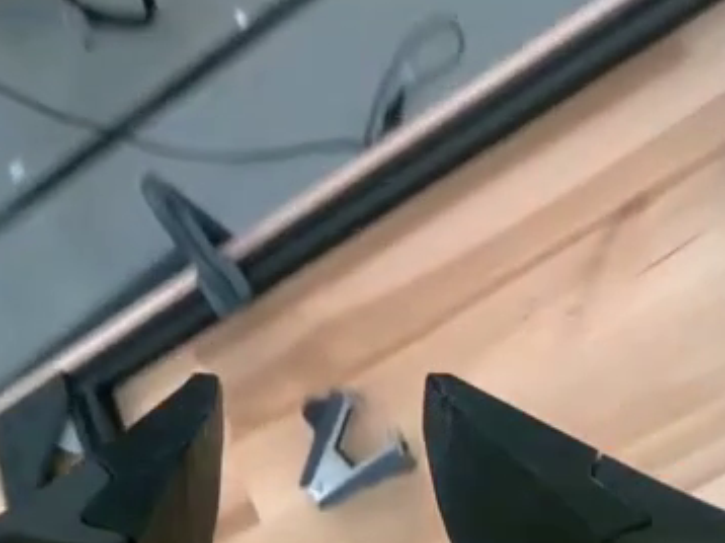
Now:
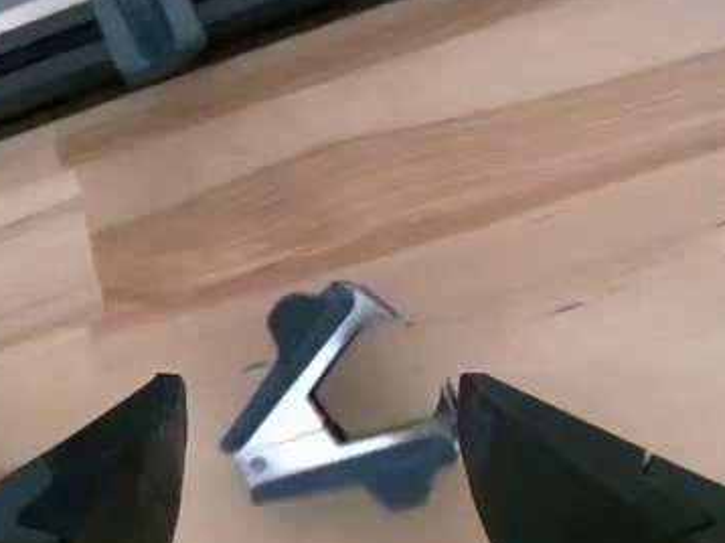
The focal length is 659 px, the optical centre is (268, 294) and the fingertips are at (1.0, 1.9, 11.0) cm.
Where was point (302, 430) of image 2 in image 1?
[333, 465]
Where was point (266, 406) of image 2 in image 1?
[316, 459]
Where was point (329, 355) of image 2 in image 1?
[338, 427]
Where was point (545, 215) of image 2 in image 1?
[432, 337]
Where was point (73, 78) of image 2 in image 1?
[194, 320]
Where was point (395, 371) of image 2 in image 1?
[372, 430]
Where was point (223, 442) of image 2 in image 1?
[300, 482]
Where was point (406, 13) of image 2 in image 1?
[346, 253]
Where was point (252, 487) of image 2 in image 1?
[318, 501]
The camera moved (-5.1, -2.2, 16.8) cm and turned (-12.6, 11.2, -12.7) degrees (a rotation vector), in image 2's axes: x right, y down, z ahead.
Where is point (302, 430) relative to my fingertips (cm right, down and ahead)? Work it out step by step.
Match in image 1: (333, 465)
Lens distortion: small
Corrected for the turn = (333, 465) rotated by (12.6, -11.2, 12.7) degrees = (182, 313)
Disparity in x = 182 − 302 = -120 px
Pixels from centre = 182 − 268 = -86 px
Depth = (focal length × move right − pixels from centre × move ahead) ÷ disparity = (659 × (-5.1) − (-86) × 16.8) ÷ (-120) = (-3360.9 − (-1444.8)) ÷ (-120) = -1916.1 ÷ (-120) = 16.0 cm
Right of the camera = (x − centre x) × depth ÷ focal length = (302 − 268) × 16.0 ÷ 659 = 0.8 cm
Down from the camera = (y − centre y) × depth ÷ focal length = (430 − 294) × 16.0 ÷ 659 = 3.3 cm
From the fingertips = (right, down, depth) − fingertips = (0.8, 3.3, 16.0) − (1.0, 1.9, 11.0) = (-0.2, 1.4, 5.0) cm
Would the fingertips close on that exact spot? no
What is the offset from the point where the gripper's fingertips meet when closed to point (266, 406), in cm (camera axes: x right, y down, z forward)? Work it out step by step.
Match in image 1: (316, 459)
Lens distortion: small
Corrected for the turn = (316, 459) rotated by (12.6, -11.2, 12.7) degrees = (167, 304)
Disparity in y = 304 − 406 = -102 px
Pixels from centre = 304 − 294 = 10 px
Depth = (focal length × move down − pixels from centre × move ahead) ÷ disparity = (659 × (-2.2) − 10 × 16.8) ÷ (-102) = (-1449.8 − 168) ÷ (-102) = -1617.8 ÷ (-102) = 15.9 cm
Right of the camera = (x − centre x) × depth ÷ focal length = (266 − 268) × 15.9 ÷ 659 = 0.0 cm
Down from the camera = (y − centre y) × depth ÷ focal length = (406 − 294) × 15.9 ÷ 659 = 2.7 cm
From the fingertips = (right, down, depth) − fingertips = (0.0, 2.7, 15.9) − (1.0, 1.9, 11.0) = (-1.0, 0.8, 4.9) cm
Would the fingertips close on that exact spot? no
